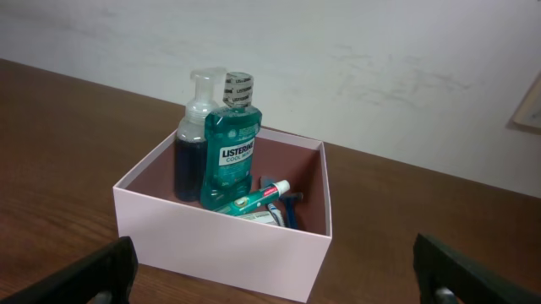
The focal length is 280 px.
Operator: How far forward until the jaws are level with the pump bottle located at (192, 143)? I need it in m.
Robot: Close to 0.230 m.
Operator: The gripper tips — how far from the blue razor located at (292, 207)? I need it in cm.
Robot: That's about 30.4 cm.
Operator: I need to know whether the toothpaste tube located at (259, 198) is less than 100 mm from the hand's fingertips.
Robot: no
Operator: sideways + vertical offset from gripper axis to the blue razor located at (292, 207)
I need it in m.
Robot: To line the gripper up with the blue razor located at (292, 207) in its own frame, it should move 0.033 m right and 0.165 m down.
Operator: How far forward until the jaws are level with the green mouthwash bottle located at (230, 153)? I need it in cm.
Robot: 22.0 cm ahead.
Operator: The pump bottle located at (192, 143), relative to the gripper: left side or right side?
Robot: Left, judging by the image.
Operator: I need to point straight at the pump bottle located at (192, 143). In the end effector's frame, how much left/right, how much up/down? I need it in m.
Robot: Aligning the claw with the pump bottle located at (192, 143) in the gripper's own frame takes 0.092 m left and 0.058 m down.
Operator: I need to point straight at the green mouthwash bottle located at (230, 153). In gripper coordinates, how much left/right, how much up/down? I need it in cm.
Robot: The gripper should go 4.6 cm left and 6.5 cm down.
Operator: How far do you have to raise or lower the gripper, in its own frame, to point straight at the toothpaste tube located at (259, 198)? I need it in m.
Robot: For the arm to point straight at the toothpaste tube located at (259, 198), its up/down shift in the tool frame is 0.139 m down.
